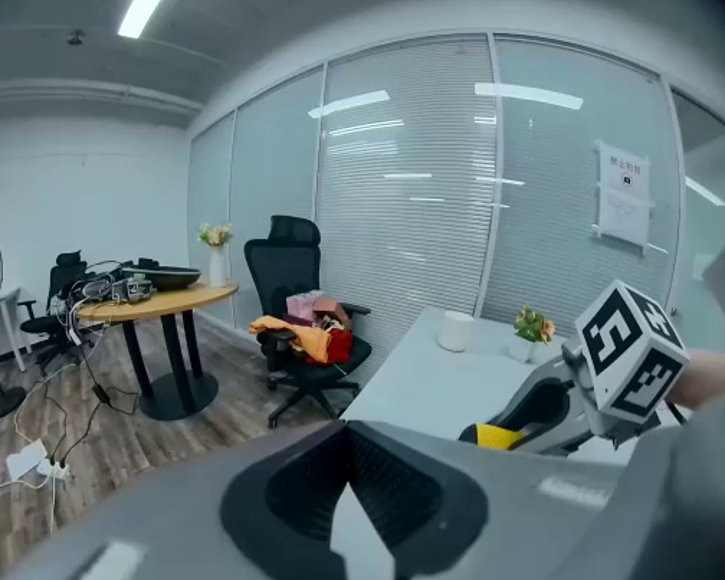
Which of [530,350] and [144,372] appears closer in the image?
[530,350]

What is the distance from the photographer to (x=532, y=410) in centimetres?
20.1

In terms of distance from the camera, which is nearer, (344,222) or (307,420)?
(307,420)

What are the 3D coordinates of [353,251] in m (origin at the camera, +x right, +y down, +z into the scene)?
(-0.055, -0.236, 1.313)

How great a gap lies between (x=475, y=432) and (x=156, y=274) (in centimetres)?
126.9

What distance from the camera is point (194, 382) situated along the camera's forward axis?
1180 mm

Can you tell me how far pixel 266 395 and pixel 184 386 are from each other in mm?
521

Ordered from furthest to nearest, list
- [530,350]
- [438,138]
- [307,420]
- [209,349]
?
[209,349] > [307,420] > [438,138] > [530,350]

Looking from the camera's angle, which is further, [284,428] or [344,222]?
[344,222]

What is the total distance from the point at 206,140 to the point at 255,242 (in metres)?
2.010

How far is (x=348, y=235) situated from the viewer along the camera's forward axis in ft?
4.299

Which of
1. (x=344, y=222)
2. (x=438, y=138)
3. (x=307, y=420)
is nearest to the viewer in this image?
(x=438, y=138)

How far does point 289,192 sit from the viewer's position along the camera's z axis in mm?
1456

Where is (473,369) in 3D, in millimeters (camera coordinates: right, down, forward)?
(268, 183, 470)

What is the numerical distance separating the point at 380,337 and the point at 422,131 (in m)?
1.190

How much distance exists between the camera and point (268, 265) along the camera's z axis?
1107mm

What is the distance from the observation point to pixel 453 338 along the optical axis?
0.549m

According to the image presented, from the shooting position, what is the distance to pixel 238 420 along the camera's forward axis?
38.80 inches

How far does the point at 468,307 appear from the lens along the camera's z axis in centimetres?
107.0

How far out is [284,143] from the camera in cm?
141.6

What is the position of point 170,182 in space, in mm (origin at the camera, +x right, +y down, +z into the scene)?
(-2281, -1394, 1972)

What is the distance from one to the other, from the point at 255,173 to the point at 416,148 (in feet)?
4.206

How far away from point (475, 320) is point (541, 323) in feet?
1.313
